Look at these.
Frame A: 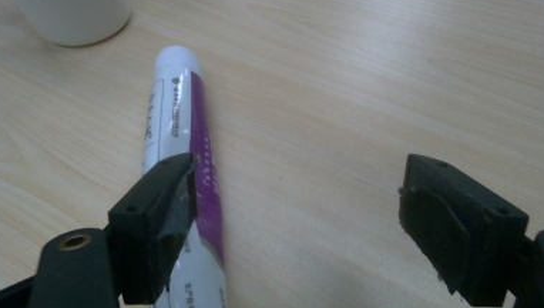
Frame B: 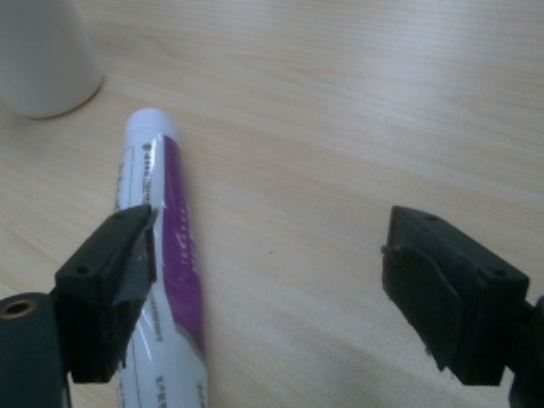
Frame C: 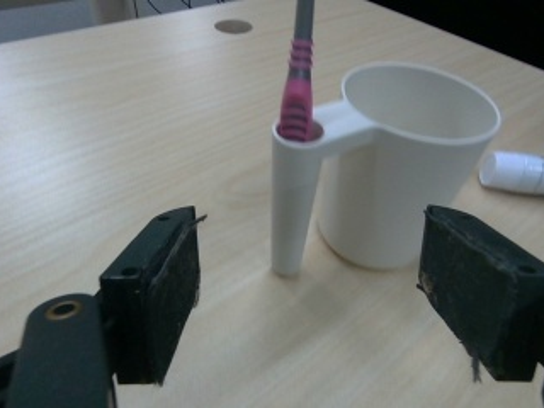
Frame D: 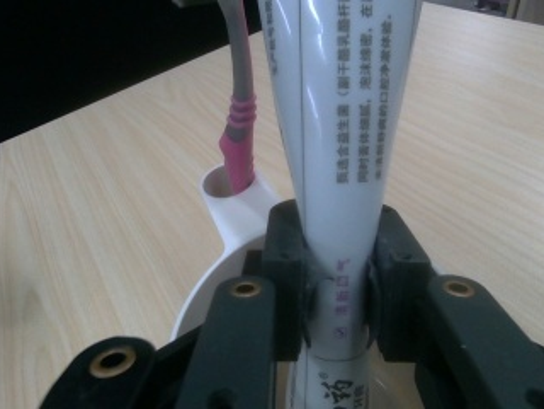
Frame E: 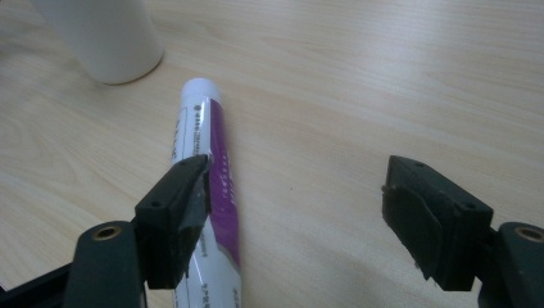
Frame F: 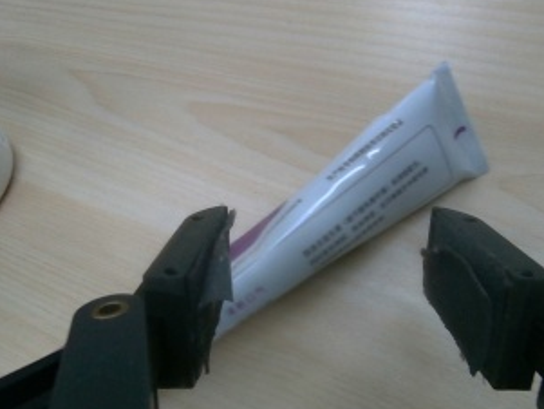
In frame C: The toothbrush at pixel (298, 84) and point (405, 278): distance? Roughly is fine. Approximately 14 cm.
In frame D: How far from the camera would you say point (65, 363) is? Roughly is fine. Approximately 21 cm.
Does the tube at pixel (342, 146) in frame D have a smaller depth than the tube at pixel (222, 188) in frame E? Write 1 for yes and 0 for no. 1
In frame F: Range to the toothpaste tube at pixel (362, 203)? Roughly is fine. Approximately 13 cm.
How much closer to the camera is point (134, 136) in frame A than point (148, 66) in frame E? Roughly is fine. 6 cm.
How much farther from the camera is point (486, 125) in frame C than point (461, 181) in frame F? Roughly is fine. 3 cm.
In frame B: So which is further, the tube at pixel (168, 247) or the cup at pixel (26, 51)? The cup.
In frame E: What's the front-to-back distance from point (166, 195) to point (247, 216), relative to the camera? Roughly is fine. Approximately 9 cm.
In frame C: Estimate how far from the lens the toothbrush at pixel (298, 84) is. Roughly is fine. Approximately 14 cm.
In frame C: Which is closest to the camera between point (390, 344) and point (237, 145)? Point (390, 344).
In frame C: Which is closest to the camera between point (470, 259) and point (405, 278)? Point (470, 259).
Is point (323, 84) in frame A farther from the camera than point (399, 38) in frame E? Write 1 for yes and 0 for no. 0
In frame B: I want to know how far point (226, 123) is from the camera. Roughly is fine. Approximately 22 cm.
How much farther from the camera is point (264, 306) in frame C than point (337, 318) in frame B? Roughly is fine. 6 cm.
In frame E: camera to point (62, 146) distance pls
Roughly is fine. Approximately 21 cm.
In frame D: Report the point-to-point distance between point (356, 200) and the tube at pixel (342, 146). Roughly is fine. Approximately 1 cm.
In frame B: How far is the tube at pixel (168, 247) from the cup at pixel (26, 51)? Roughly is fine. Approximately 16 cm.
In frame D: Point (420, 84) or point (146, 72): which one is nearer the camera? Point (420, 84).
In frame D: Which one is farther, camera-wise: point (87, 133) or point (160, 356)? Point (87, 133).
